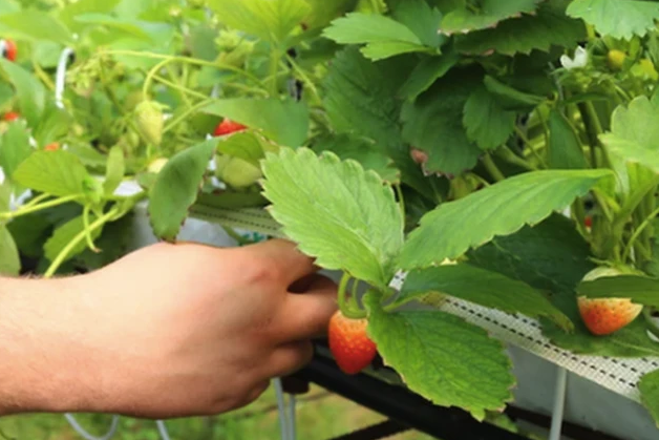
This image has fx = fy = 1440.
* **the green leaf located at 494,212 max extent:** 0.100 m
* **camera-to-green leaf located at 494,212 distance:** 0.639 m
